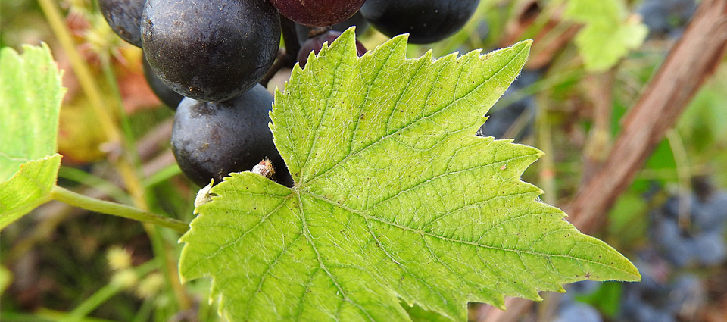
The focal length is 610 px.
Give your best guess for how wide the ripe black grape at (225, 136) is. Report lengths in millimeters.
14 mm

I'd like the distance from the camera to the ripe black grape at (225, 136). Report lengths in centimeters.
8.4 cm

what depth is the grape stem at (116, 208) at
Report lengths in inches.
3.4 in

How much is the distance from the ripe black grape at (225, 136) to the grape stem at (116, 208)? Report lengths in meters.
0.019 m

